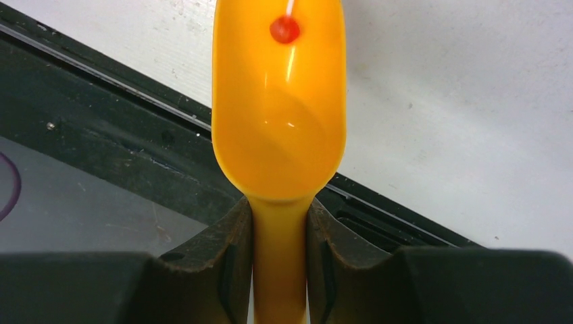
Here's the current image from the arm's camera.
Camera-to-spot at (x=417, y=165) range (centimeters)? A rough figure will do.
27 cm
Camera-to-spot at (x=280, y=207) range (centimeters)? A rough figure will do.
12 cm
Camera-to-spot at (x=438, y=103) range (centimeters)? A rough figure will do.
24 cm
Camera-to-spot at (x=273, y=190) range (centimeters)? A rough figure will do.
12 cm
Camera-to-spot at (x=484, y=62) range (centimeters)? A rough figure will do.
21 cm
